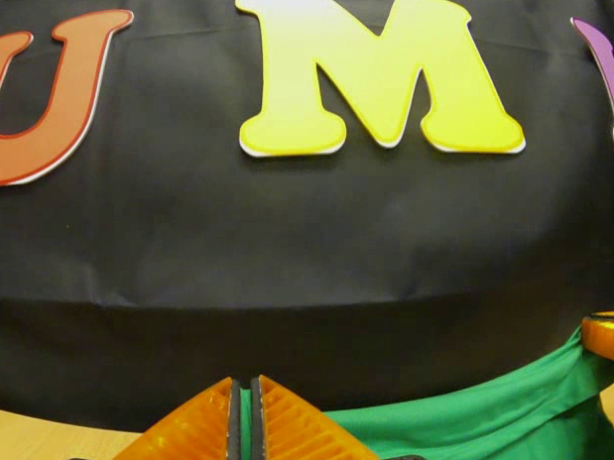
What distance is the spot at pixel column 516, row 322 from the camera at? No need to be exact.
34 cm

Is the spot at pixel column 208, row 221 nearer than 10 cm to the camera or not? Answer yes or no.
no

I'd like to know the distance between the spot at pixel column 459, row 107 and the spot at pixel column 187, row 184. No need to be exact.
32 cm

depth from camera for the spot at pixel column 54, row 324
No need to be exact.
24 cm

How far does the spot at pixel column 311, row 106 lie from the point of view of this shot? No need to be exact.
30 cm

